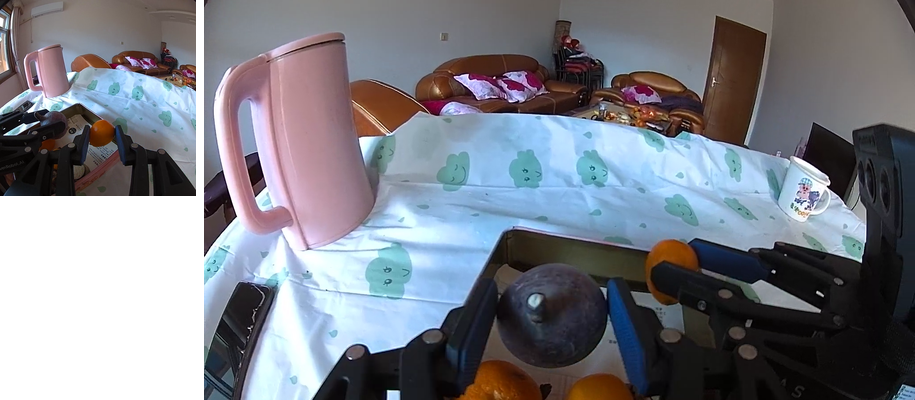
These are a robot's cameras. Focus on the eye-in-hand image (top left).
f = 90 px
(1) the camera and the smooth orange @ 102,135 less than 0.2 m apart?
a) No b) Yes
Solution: b) Yes
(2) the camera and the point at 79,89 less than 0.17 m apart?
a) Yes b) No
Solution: b) No
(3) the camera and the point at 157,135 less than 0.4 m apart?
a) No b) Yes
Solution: b) Yes
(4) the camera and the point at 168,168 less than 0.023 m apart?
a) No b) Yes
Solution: a) No
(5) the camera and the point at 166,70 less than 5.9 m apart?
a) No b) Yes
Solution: b) Yes
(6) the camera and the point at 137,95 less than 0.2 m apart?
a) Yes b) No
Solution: b) No
